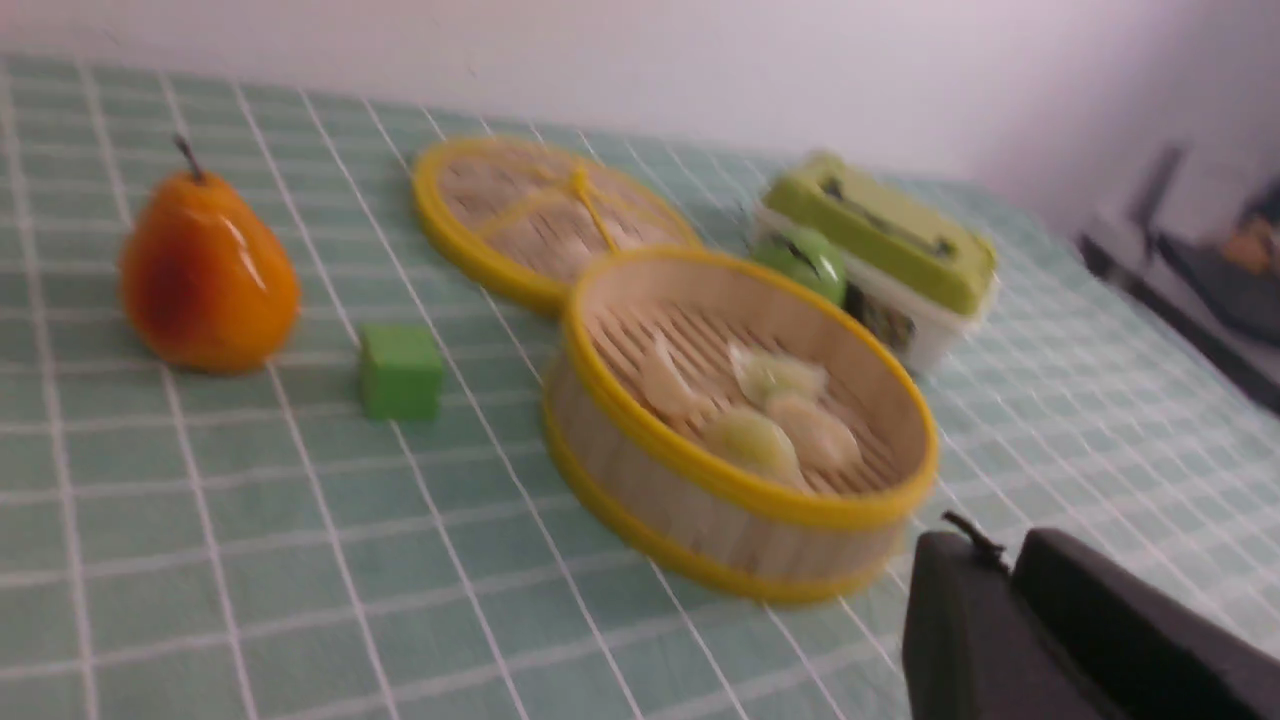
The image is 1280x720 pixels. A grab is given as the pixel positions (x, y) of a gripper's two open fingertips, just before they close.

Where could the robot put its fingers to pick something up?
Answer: [[333, 383], [446, 382]]

